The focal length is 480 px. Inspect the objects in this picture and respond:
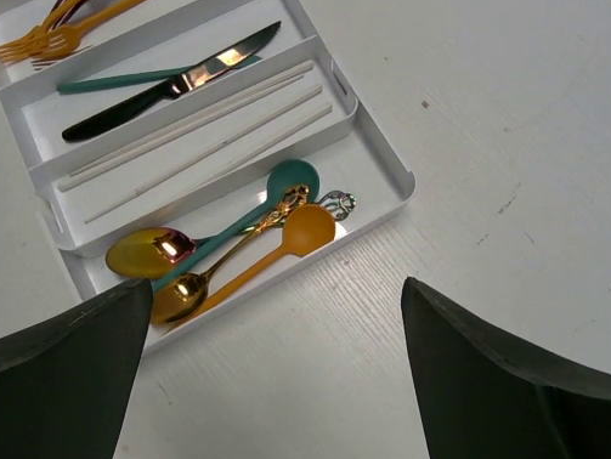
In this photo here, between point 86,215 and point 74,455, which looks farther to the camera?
point 86,215

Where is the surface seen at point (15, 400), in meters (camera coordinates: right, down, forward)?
(-0.049, 0.029, 0.077)

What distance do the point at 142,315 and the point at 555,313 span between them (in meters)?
0.349

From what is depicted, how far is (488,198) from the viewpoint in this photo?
40.3 centimetres

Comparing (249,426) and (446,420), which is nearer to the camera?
(446,420)

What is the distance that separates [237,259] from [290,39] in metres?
0.205

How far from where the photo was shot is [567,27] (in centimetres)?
43.6

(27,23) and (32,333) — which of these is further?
(27,23)

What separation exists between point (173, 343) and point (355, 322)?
0.484ft

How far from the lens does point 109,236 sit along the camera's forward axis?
36.7cm

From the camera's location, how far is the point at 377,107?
16.60 inches

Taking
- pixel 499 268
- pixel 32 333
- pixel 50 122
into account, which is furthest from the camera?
pixel 50 122

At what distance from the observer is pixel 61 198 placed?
403 millimetres

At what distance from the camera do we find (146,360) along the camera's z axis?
0.376 m

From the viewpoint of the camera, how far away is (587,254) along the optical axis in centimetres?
39.2

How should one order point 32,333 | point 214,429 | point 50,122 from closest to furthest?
point 32,333 → point 214,429 → point 50,122

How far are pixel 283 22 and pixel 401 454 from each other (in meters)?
0.381

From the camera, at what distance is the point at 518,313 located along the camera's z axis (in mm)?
382

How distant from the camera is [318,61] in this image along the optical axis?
42.6 centimetres

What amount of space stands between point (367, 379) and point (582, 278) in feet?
0.635

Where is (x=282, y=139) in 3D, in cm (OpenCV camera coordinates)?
(-2.0, -7.8, 41.0)

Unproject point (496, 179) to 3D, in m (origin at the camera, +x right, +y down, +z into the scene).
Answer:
(0.161, -0.043, 0.406)

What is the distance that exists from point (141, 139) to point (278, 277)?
0.558 ft
